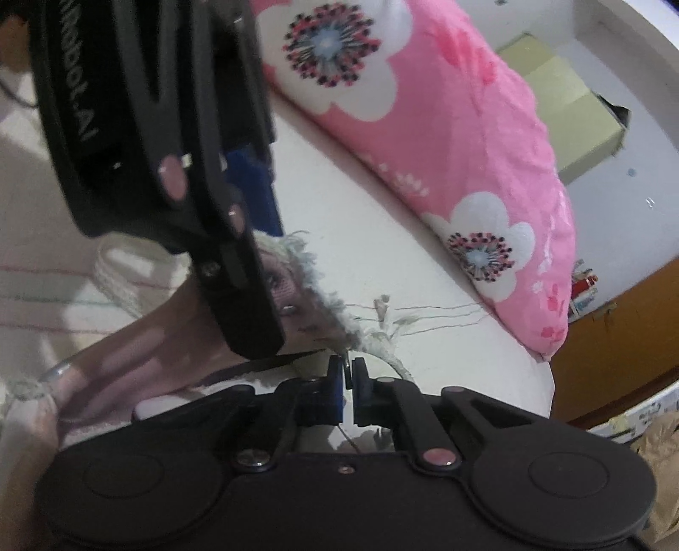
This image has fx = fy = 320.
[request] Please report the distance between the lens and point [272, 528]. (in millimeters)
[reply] That's 38 mm.
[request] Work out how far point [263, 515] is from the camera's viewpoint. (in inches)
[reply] 1.6 in from the camera.
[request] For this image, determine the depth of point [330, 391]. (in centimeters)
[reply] Approximately 9.7 cm.
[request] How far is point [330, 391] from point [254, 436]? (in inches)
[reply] They're about 1.5 in apart.
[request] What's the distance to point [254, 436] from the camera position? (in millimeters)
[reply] Around 63 mm.
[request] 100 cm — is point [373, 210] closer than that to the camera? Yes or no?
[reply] yes
